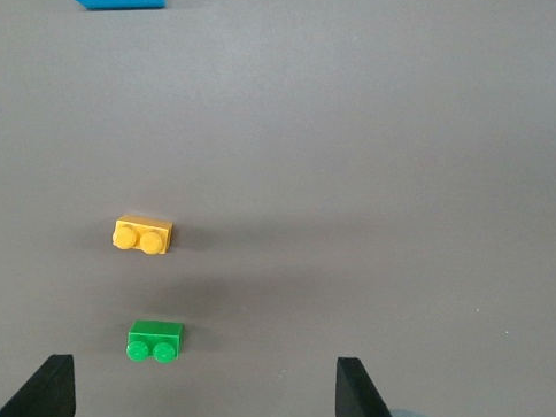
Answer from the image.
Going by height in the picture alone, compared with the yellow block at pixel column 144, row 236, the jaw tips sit lower.
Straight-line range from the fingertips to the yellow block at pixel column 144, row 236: 361 mm.
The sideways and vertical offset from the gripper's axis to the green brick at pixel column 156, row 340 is 87 mm left and 145 mm down.
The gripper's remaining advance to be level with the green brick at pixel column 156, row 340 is 371 mm.
